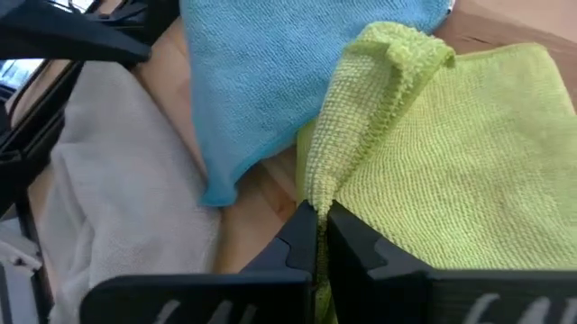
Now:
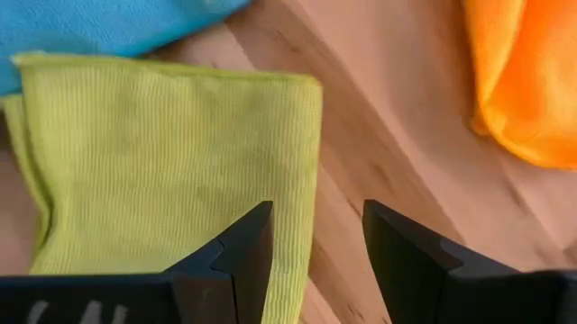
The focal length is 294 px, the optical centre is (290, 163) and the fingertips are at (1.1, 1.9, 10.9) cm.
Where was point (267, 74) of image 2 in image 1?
[490, 51]
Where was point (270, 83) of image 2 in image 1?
[495, 57]
